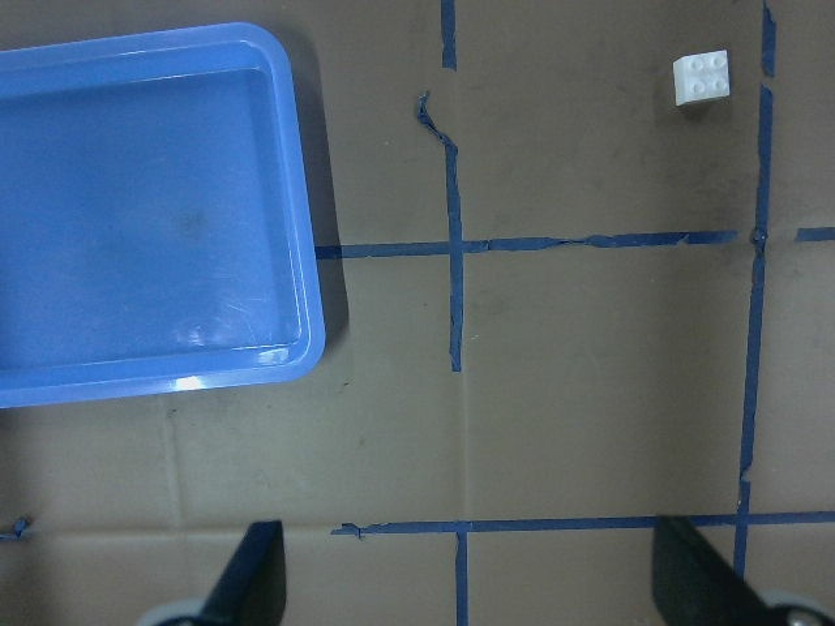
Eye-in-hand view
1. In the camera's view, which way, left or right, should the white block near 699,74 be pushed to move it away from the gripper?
right
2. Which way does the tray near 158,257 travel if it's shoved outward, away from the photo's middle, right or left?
left
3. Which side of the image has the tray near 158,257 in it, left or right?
left
